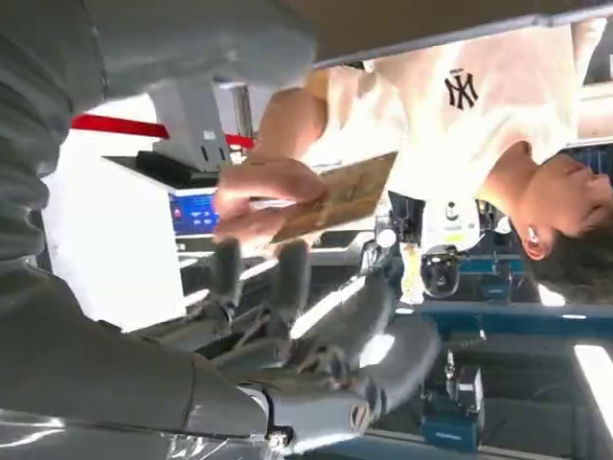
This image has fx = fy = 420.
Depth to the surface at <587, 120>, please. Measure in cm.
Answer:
197.3
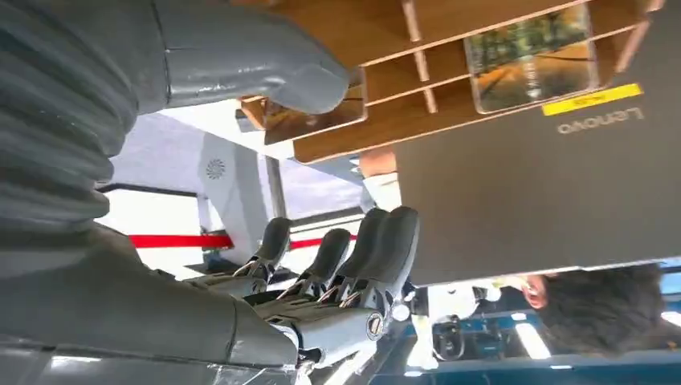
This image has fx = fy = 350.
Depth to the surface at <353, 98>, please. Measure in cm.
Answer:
15.7
